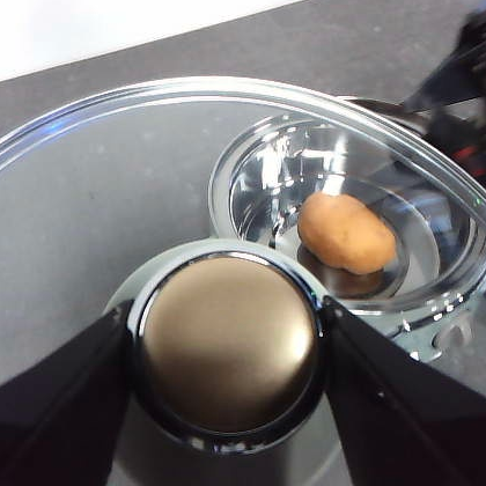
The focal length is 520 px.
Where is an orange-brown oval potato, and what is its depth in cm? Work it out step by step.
Position in the image: (348, 237)
Edges: (306, 200), (383, 268)
Apparent span = sqrt((383 - 306)**2 + (268 - 200)**2) = 103 px
Physical span ~ 9.3 cm
Depth = focal length * physical span / apparent span = 520 * 9.3 / 103 = 47.0 cm
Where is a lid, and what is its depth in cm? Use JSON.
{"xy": [14, 255], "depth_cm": 53.9}
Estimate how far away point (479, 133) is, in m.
0.369
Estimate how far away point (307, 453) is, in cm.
13.5
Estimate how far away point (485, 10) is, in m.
0.343
